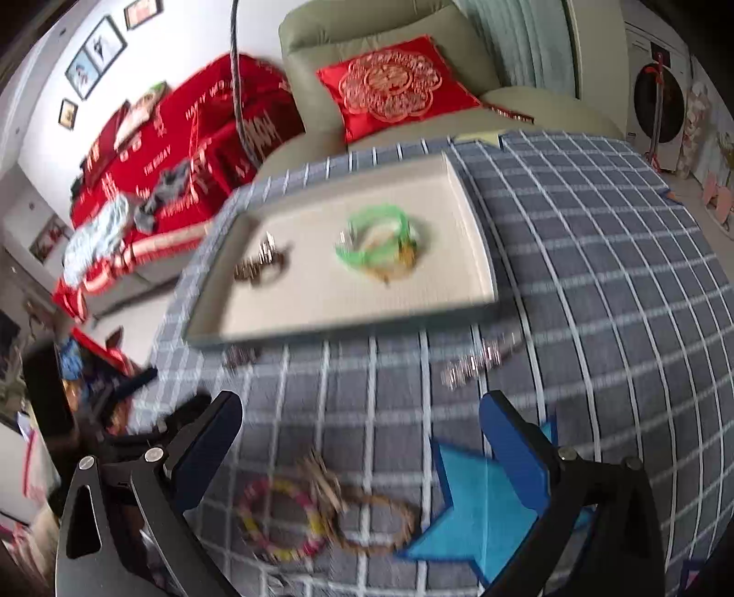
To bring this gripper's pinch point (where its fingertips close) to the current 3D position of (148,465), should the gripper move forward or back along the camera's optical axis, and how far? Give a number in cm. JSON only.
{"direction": "back", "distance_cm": 7.4}

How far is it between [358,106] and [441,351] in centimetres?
77.7

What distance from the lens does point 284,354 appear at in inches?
9.41

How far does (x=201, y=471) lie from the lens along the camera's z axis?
7.1cm

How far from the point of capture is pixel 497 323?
7.50 inches

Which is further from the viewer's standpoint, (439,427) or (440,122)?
(440,122)

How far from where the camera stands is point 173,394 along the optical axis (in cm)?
26.5

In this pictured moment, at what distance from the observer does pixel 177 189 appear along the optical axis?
3.086ft

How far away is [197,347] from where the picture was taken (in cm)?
25.3

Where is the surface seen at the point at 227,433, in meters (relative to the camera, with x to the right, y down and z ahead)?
(-0.050, 0.046, 0.093)

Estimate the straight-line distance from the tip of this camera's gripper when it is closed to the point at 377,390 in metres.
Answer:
0.07

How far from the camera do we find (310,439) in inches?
7.52

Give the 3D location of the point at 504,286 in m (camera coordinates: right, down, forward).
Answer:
(0.115, -0.022, 0.204)

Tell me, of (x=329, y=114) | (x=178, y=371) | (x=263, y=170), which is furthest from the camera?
(x=329, y=114)

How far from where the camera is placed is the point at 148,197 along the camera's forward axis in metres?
1.01

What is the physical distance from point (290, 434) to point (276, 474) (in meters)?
0.03

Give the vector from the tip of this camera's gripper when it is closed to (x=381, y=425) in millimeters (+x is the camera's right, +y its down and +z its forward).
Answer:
(14, 39, 52)

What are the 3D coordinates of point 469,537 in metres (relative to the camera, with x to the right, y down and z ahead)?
(0.067, 0.136, 0.121)

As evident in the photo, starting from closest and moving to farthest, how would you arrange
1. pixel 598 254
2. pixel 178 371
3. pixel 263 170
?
1. pixel 598 254
2. pixel 178 371
3. pixel 263 170

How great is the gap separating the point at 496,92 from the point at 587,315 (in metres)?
0.89

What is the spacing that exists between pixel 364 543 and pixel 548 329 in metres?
0.20

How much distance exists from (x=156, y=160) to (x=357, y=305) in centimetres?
183.1

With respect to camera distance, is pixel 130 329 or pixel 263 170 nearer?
pixel 263 170

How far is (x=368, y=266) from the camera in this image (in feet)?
0.82

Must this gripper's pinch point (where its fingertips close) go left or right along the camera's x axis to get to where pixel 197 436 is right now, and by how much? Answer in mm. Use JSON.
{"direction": "left", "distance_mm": 53}

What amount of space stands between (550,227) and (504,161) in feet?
0.43

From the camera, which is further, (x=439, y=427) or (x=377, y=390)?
(x=377, y=390)
